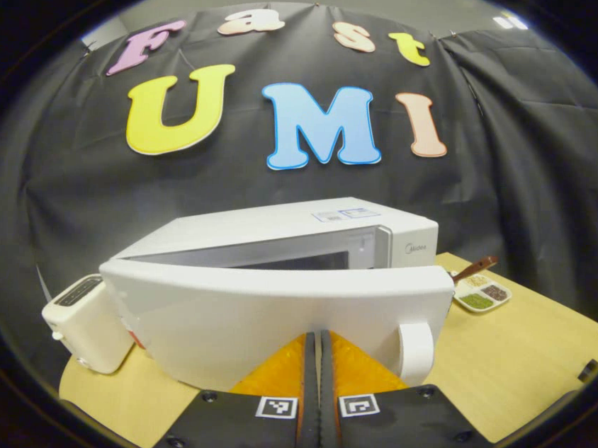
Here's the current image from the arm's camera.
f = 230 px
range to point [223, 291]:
5.5in
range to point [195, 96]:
20.2in
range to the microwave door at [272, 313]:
5.5in
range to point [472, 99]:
29.7in
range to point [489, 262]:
11.0in
